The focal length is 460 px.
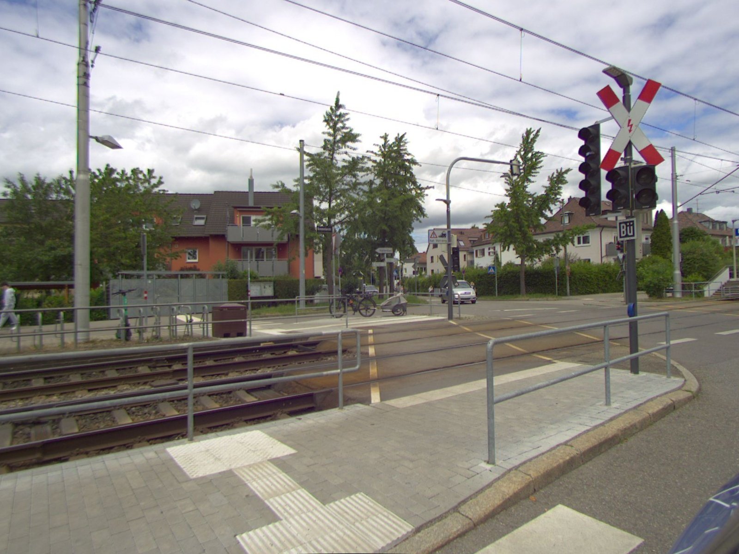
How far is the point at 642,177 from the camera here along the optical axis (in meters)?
6.68

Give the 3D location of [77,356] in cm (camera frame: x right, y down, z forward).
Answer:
(-590, 155, 911)

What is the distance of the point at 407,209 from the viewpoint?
111 feet

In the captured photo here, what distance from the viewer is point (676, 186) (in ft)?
91.1

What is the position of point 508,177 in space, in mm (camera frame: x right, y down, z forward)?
(10613, -7350, 35251)

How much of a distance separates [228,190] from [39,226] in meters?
18.9

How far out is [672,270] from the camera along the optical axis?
2635 cm

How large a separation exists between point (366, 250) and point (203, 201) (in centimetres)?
1898

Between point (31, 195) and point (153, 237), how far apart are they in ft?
21.7

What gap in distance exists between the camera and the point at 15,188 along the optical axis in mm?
22925

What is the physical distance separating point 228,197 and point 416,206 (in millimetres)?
18978

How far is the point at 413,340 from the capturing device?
11344mm

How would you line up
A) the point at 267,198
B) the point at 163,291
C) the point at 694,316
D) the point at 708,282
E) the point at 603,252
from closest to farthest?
1. the point at 694,316
2. the point at 163,291
3. the point at 708,282
4. the point at 267,198
5. the point at 603,252

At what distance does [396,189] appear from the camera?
3579 centimetres

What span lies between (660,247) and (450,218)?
4347cm

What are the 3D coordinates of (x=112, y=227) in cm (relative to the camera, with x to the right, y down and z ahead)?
(-1505, -279, 2640)

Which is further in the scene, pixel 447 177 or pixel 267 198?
pixel 267 198

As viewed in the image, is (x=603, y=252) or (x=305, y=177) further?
(x=603, y=252)

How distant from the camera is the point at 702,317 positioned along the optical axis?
15146mm

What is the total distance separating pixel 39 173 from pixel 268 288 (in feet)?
45.8

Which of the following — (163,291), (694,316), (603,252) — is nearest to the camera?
(694,316)

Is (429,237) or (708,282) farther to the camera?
(708,282)

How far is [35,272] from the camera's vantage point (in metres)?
23.5
